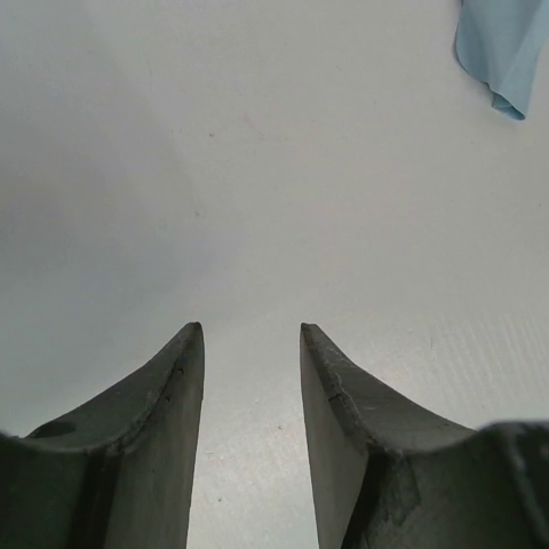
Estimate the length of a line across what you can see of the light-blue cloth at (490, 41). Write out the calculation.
Actual size ~ 4.0 cm
Edges: (457, 30), (537, 58)
Size in pixels = sqrt((537 - 457)**2 + (58 - 30)**2) = 85 px
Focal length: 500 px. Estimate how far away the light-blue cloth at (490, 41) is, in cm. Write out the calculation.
Depth = focal length * actual size / size in pixels = 500 * 4.0 / 85 = 23.5 cm
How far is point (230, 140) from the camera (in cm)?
20.3
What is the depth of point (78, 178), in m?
0.184
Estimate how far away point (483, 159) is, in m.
0.245
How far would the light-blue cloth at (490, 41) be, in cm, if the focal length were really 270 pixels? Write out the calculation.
Depth = focal length * actual size / size in pixels = 270 * 4.0 / 85 = 12.7 cm
